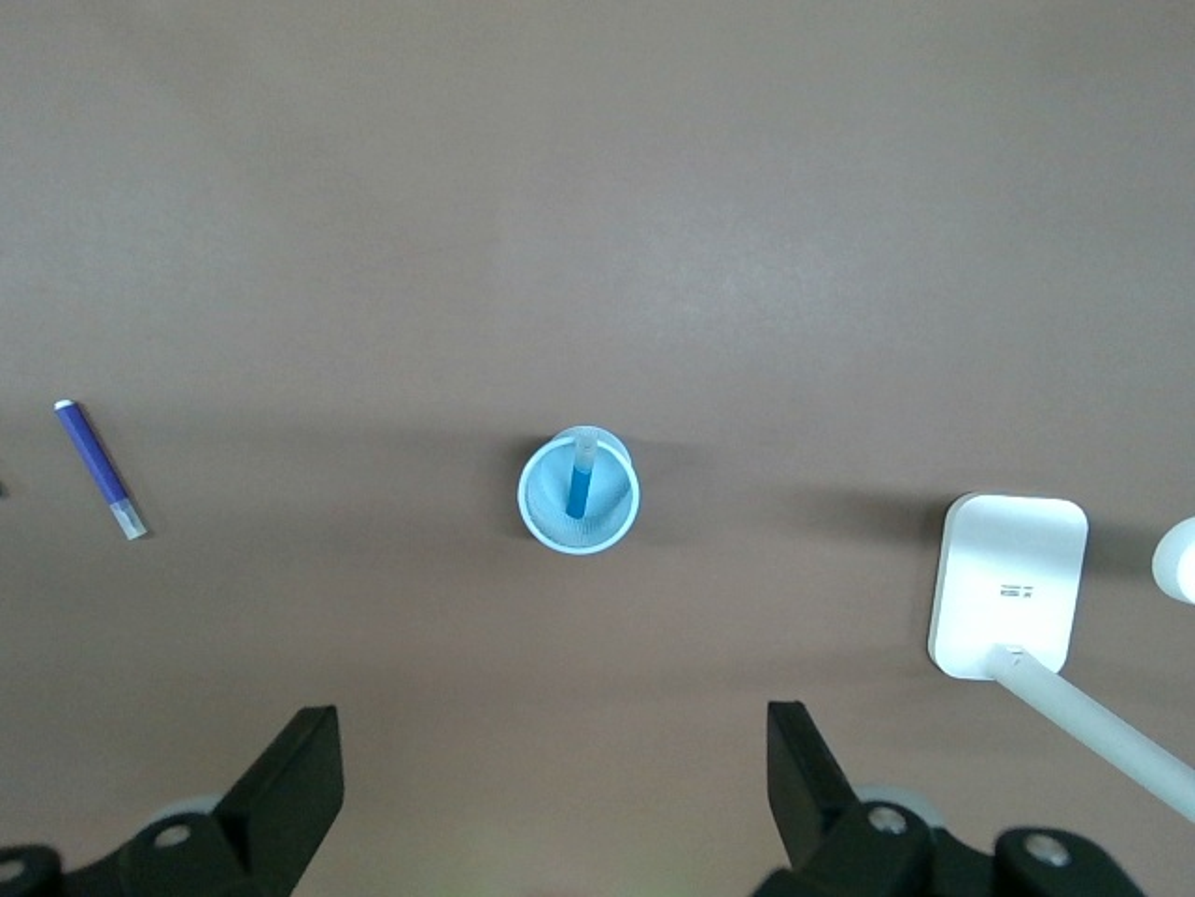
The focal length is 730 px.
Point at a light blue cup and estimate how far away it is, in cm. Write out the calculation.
Location: (546, 481)
Edge pixels: (553, 440), (606, 545)
Apparent span = sqrt((606 - 553)^2 + (545 - 440)^2) = 118 px
Real span ≈ 9.5 cm
Depth = focal length * real span / apparent span = 730 * 9.5 / 118 = 58.8 cm
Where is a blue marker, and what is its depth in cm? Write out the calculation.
Location: (68, 412)
Edge pixels: (63, 401), (137, 537)
Apparent span = sqrt((137 - 63)^2 + (537 - 401)^2) = 155 px
Real span ≈ 13.1 cm
Depth = focal length * real span / apparent span = 730 * 13.1 / 155 = 61.7 cm
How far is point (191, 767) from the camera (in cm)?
67.7
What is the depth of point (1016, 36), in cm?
56.4
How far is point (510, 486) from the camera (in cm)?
62.9
